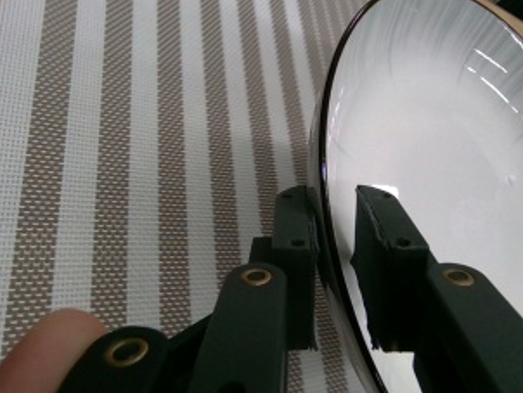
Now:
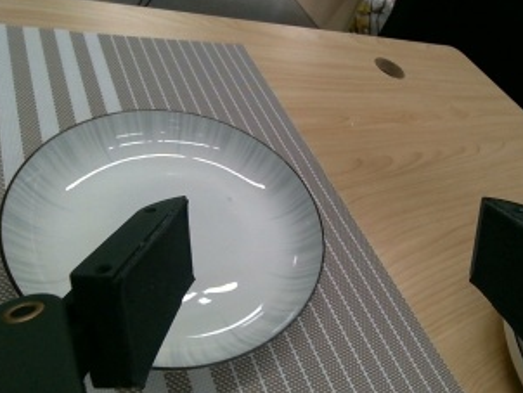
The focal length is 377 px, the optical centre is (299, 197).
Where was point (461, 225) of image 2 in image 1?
out of view
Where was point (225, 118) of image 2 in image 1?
hidden
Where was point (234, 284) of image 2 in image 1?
hidden
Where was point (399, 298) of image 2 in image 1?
out of view
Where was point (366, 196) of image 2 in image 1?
hidden
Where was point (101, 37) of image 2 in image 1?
out of view
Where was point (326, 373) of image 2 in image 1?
out of view
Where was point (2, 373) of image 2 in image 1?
on the gripper
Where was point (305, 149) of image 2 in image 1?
hidden
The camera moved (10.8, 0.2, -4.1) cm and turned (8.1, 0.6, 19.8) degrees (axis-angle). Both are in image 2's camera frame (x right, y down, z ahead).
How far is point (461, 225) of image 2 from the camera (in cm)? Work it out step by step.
In image 1: out of view, so can't triangulate
Depth ≈ 36.6 cm
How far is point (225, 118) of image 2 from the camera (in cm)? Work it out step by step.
In image 1: hidden, so can't triangulate
Depth ≈ 33.6 cm
